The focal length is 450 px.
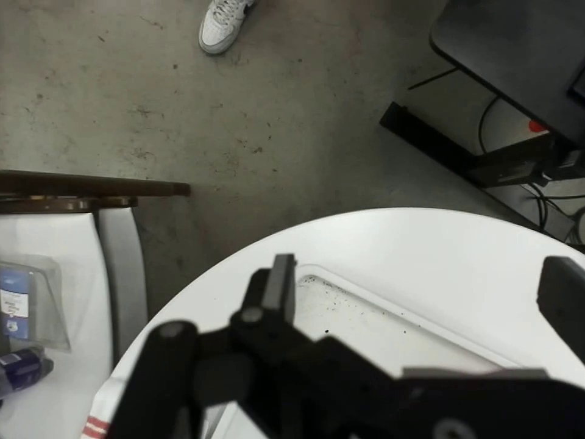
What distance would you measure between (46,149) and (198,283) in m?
1.180

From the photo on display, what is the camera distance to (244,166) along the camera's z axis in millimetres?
1438

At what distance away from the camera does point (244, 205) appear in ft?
4.754

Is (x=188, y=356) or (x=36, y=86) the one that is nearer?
(x=188, y=356)

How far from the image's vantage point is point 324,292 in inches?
22.66

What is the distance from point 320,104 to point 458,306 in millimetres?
962

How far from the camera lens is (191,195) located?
146.7cm

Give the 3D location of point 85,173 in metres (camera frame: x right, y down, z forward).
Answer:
(-0.664, -0.149, 1.511)

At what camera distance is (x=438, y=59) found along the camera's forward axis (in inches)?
53.17

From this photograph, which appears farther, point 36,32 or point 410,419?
point 36,32

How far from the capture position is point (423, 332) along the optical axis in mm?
568

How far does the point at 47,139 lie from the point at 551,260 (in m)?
1.655

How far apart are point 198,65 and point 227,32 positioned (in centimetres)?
15.6

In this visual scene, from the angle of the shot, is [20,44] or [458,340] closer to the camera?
[458,340]

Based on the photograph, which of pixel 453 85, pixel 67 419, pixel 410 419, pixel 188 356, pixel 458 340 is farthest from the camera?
pixel 453 85

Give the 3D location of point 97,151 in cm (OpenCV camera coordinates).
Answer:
(-62.2, -21.9, 150.1)

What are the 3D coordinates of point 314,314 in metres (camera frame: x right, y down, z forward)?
(0.029, 0.123, 0.578)

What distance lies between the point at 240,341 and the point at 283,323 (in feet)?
0.037

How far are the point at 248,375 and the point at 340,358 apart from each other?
0.033 metres

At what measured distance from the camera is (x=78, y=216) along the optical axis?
823 millimetres

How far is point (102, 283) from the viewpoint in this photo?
2.742 feet

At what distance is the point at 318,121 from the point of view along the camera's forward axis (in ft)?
4.593

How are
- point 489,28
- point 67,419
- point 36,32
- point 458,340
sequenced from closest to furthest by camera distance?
point 489,28 < point 458,340 < point 67,419 < point 36,32
